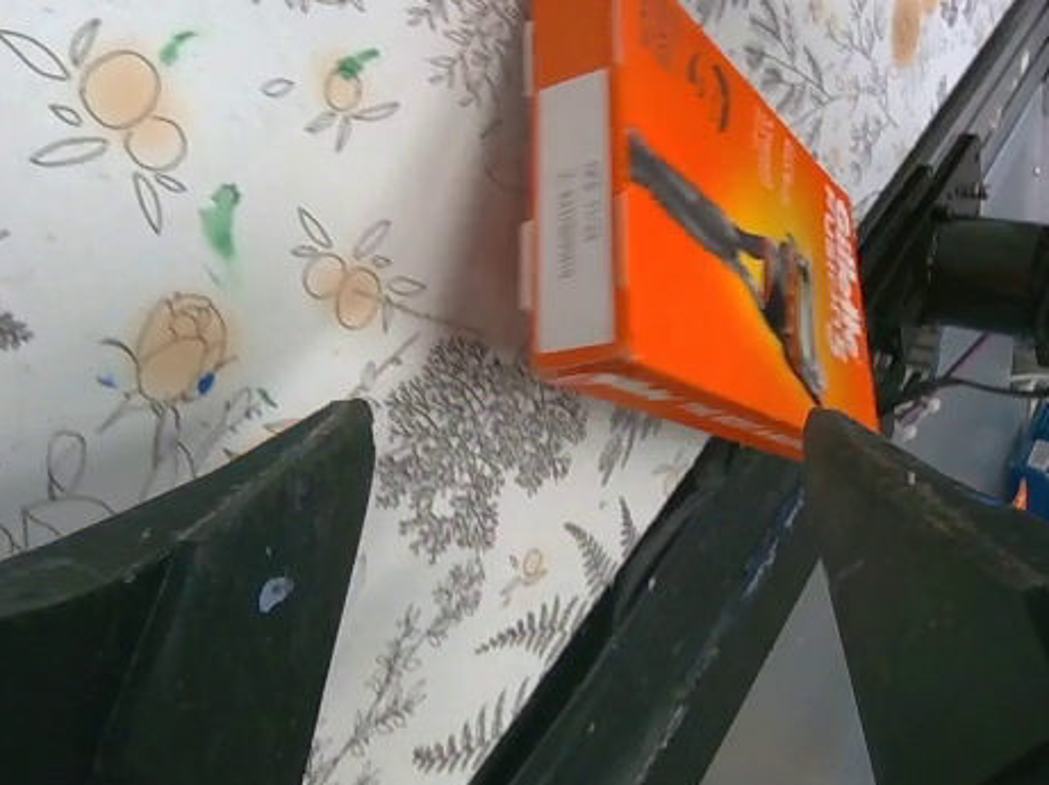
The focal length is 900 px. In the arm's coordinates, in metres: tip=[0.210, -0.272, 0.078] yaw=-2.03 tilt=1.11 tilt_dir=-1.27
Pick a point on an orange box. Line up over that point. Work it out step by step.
Orange box: at (690, 276)
Spot straight below the gripper: (340, 368)
Gap right in the picture ≈ 0.058 m
Gap up in the picture ≈ 0.016 m
Picture right, in the arm's axes = (cos(yaw), sin(yaw)) = (cos(-2.03), sin(-2.03)) = (-0.443, -0.896)
Picture up, in the arm's axes = (-sin(yaw), cos(yaw)) = (0.896, -0.443)
Move = gap right × picture right + gap up × picture up = 0.058 × (-0.443, -0.896) + 0.016 × (0.896, -0.443) = (-0.011, -0.059) m
New position = tip + move = (0.210, -0.272) + (-0.011, -0.059) = (0.199, -0.331) m
Length of the move = √((-0.011)² + (-0.059)²) = 0.060 m
Lined up already (within 0.02 m)? 0.060 ≥ 0.02, so no
